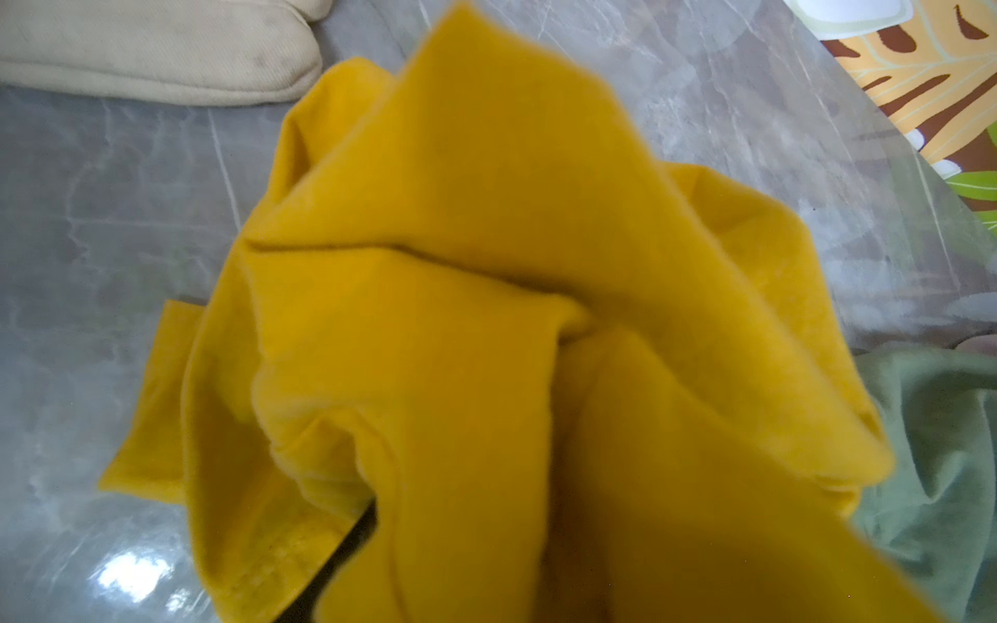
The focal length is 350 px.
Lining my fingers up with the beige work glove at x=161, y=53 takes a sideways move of four inches left.
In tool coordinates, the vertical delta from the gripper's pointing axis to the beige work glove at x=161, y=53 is four inches up.
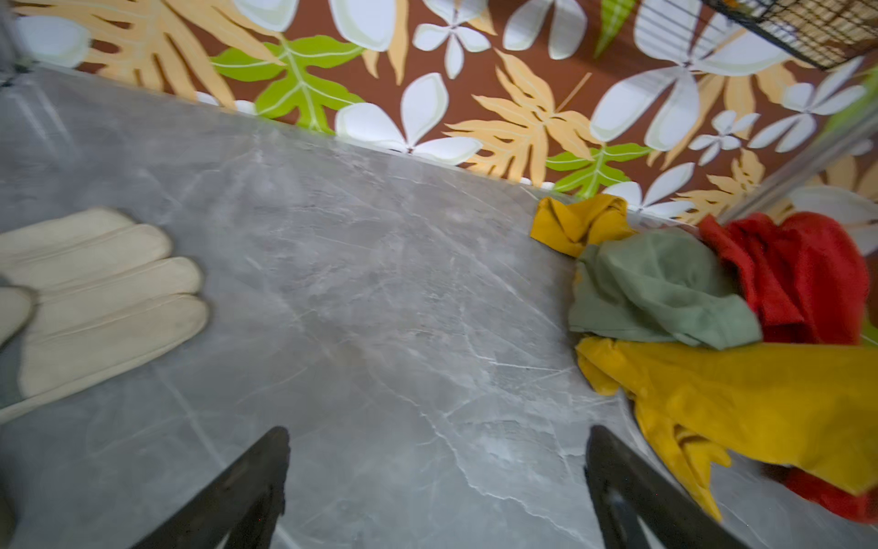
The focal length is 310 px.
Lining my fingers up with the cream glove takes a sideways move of ten inches left.
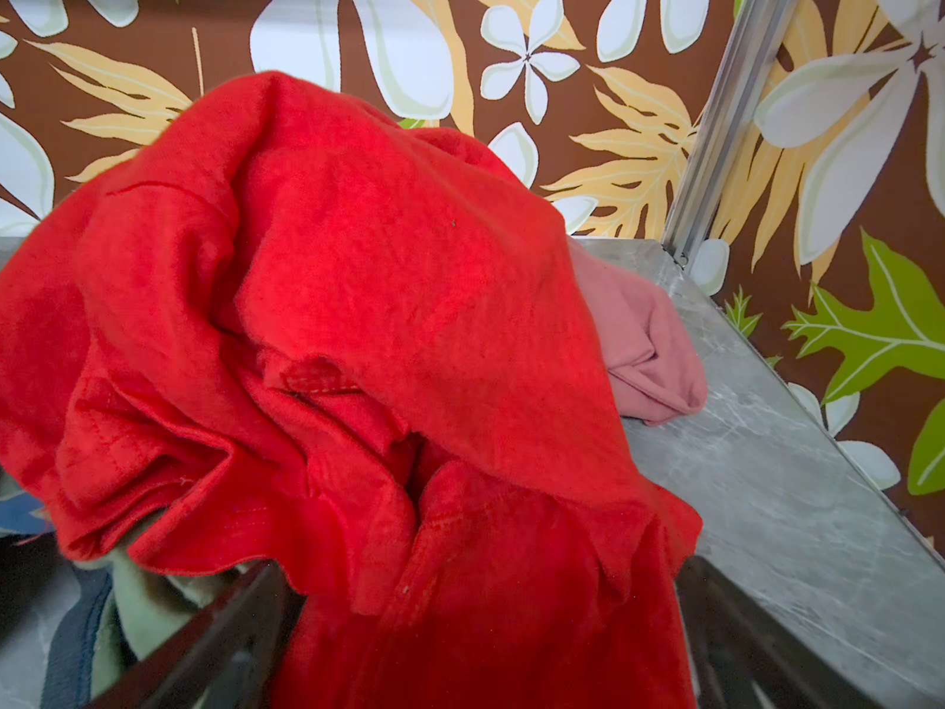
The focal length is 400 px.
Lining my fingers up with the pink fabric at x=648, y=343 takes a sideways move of four inches right.
